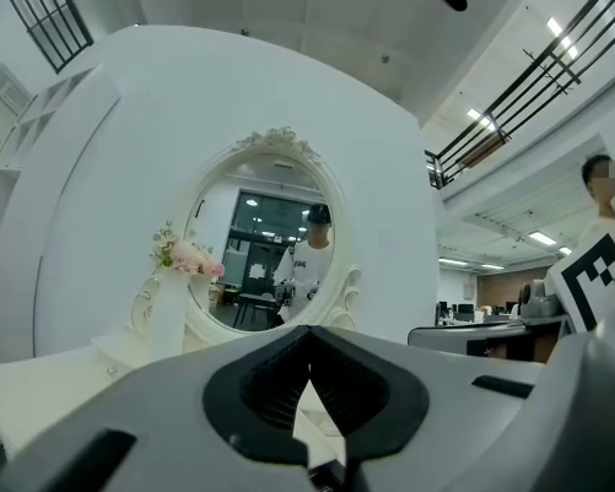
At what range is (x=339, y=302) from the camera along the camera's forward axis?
492 millimetres

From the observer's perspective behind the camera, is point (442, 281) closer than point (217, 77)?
No

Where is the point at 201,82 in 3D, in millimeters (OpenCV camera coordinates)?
(-484, -739, 597)

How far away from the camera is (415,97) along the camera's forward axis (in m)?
2.995

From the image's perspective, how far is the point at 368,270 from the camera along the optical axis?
21.41 inches

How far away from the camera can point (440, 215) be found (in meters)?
2.643

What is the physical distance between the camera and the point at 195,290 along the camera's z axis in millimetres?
483

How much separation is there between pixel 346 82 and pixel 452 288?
626.7 cm

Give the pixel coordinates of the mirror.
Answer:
(270, 243)

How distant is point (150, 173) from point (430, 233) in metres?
1.027

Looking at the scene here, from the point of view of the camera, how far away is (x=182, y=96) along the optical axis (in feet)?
1.870

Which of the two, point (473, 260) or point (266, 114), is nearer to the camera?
point (266, 114)

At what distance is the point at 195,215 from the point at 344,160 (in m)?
0.532

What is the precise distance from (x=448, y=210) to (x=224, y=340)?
11.075 ft

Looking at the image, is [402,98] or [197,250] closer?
[197,250]

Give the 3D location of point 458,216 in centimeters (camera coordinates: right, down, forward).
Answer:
(240.0, -44.5, 244.1)

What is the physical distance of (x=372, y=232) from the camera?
0.573 meters

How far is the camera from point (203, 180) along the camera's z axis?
19.85 inches
